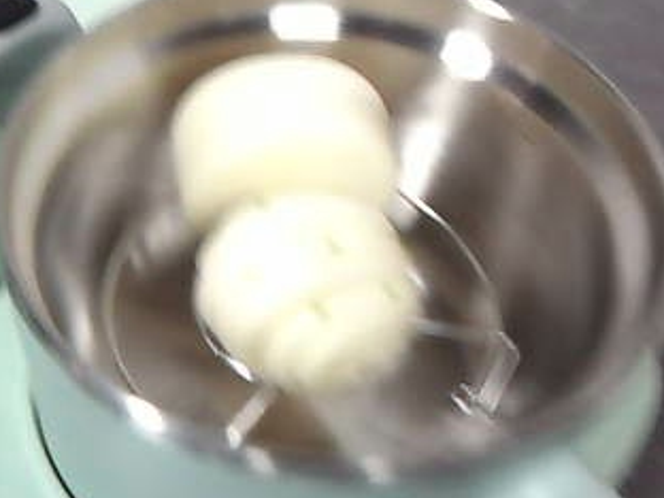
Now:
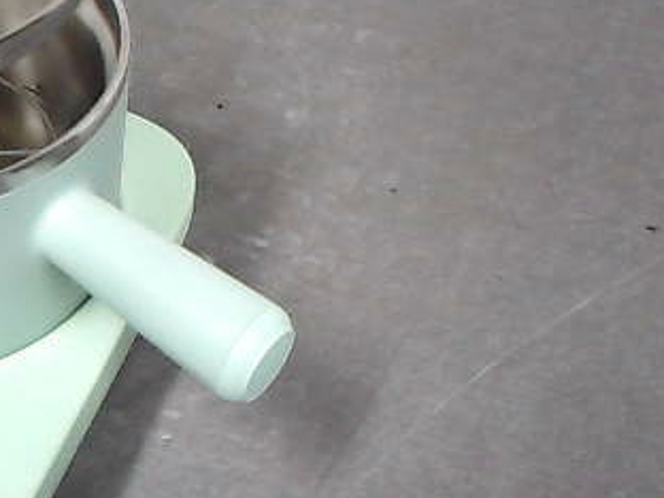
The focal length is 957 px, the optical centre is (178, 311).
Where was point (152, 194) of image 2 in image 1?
hidden
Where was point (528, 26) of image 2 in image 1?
out of view
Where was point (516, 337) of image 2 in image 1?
out of view
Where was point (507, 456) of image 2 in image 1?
out of view
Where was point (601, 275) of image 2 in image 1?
out of view
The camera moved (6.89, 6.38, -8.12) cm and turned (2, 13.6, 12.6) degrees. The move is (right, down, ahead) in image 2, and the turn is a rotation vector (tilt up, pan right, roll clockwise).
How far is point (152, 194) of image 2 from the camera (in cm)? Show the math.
Match in image 1: hidden, so can't triangulate
Depth by eye ≈ 39.5 cm
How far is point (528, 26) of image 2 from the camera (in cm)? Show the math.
Match in image 1: out of view, so can't triangulate
Depth by eye ≈ 57.7 cm
